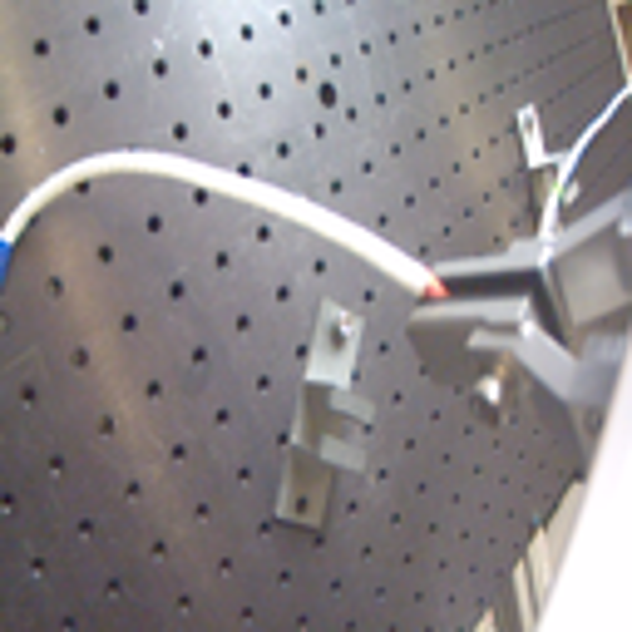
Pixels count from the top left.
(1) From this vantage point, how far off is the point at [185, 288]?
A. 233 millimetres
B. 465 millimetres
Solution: A
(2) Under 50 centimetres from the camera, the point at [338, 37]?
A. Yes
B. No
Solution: A
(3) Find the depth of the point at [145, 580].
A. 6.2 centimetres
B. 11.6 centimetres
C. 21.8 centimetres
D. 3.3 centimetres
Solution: C
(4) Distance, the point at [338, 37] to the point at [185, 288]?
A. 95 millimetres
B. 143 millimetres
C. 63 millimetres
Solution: B
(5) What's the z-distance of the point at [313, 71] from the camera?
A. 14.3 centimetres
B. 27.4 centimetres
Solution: B
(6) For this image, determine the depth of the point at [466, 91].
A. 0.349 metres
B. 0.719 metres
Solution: A
